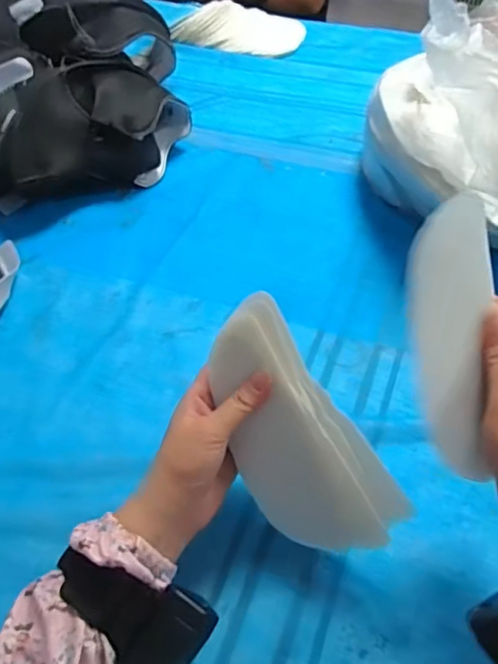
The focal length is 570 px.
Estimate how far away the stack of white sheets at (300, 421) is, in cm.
39.4
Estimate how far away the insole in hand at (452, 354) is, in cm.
34.5
